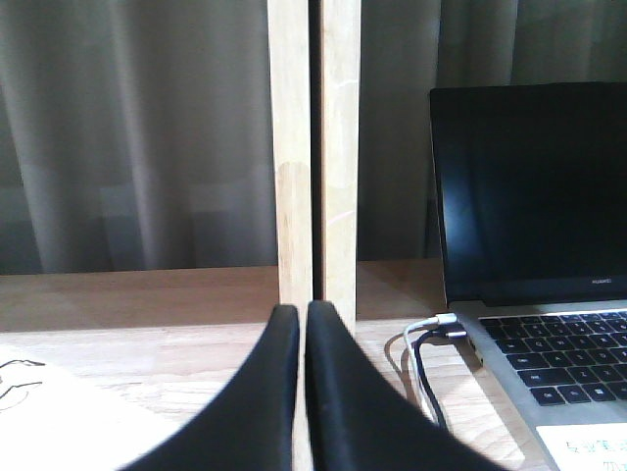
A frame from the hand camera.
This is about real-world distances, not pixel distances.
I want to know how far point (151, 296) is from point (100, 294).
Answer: 5.9 centimeters.
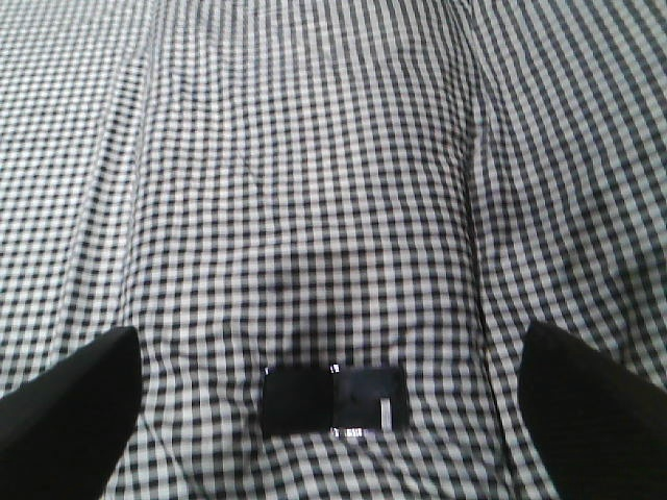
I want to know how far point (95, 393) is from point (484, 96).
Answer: 80.9 centimeters.
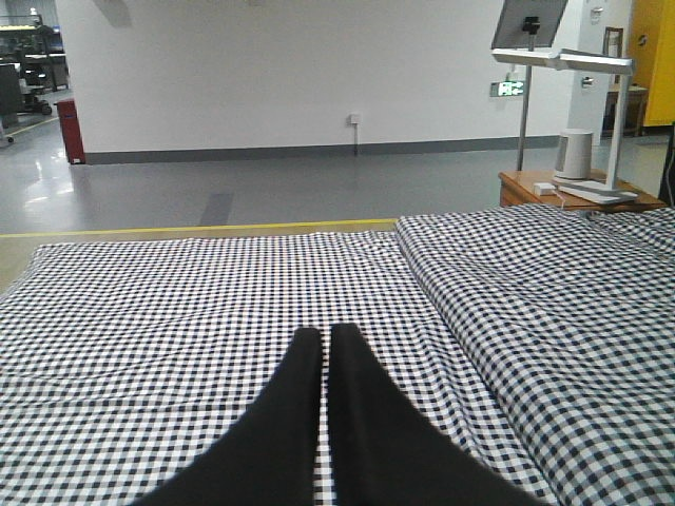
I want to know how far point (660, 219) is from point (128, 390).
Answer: 140.4 centimeters.
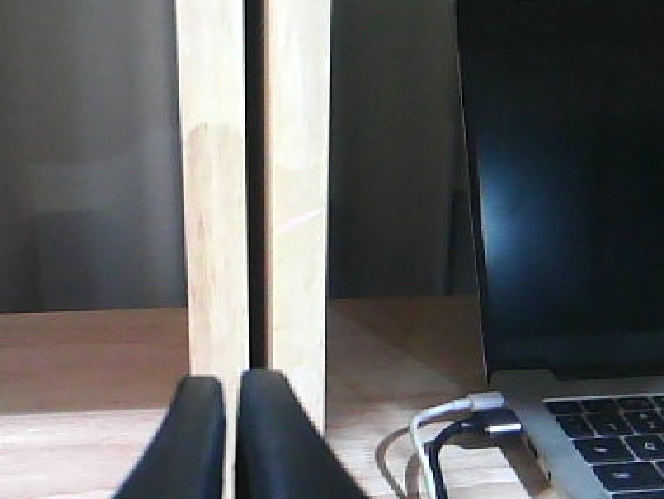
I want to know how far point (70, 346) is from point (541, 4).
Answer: 34.9 centimeters.
